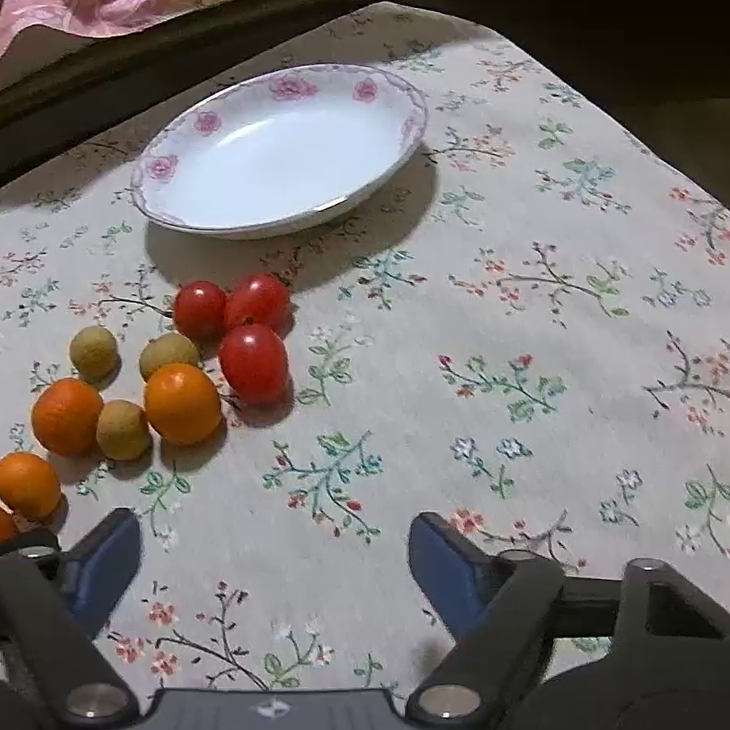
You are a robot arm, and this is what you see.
What gripper opening do I need for the cherry tomato at (255, 359) in centimetres?
2.9
The tan fruit at (120, 428) or the flowered white plate at (281, 152): which one is farther away from the camera?
flowered white plate
